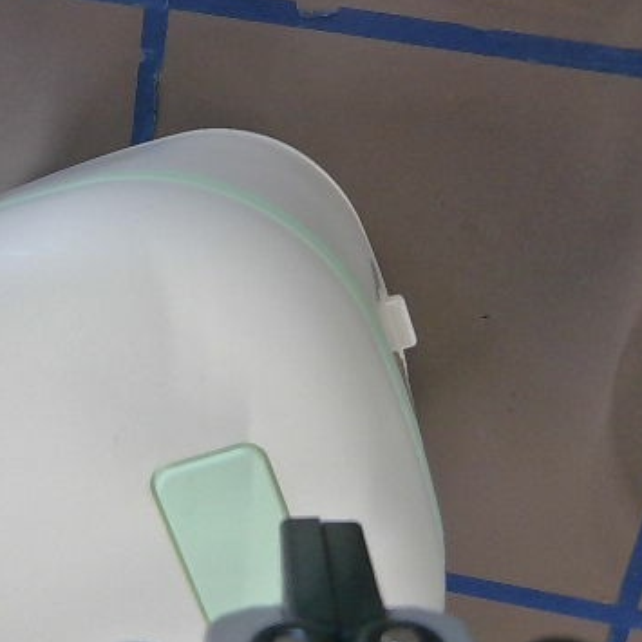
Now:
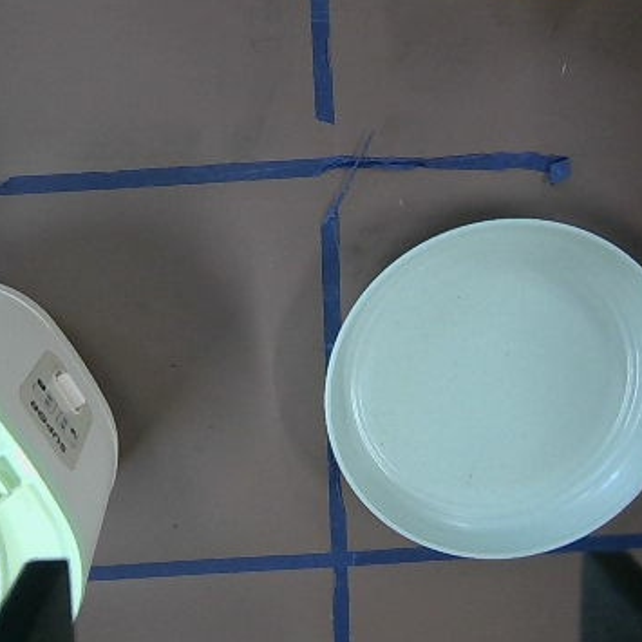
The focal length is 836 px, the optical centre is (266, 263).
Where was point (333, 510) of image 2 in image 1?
[636, 556]
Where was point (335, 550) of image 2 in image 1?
[622, 604]
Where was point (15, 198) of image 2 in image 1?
[339, 38]
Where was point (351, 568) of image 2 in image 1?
[635, 631]
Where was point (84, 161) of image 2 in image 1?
[450, 6]
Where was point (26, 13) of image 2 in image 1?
out of view
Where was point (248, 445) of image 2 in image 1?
[552, 444]
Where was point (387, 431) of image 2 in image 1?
out of view
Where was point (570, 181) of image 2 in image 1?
out of view
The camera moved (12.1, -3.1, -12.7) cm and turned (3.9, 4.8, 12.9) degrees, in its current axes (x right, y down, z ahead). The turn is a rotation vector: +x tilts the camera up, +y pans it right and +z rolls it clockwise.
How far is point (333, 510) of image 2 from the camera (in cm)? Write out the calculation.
Same point in image 1: (636, 556)
Lens distortion: small
Without the rotation = (636, 556) rotated by (-3.9, -4.8, -12.9) degrees = (624, 527)
Disparity in x = 624 - 333 = 291 px
Pixels from centre = 624 - 266 = 358 px
Depth = (focal length · move right - pixels from centre · move ahead) / disparity = (836 · 12.1 - 358 · (-12.7)) / 291 = (10115.6 - (-4546.6)) / 291 = 14662.2 / 291 = 50.4 cm
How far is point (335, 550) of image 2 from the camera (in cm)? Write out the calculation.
Same point in image 1: (622, 604)
Lens distortion: small
Without the rotation = (622, 604) rotated by (-3.9, -4.8, -12.9) degrees = (623, 578)
Disparity in x = 623 - 335 = 288 px
Pixels from centre = 623 - 266 = 357 px
Depth = (focal length · move right - pixels from centre · move ahead) / disparity = (836 · 12.1 - 357 · (-12.7)) / 288 = (10115.6 - (-4533.9)) / 288 = 14649.5 / 288 = 50.9 cm
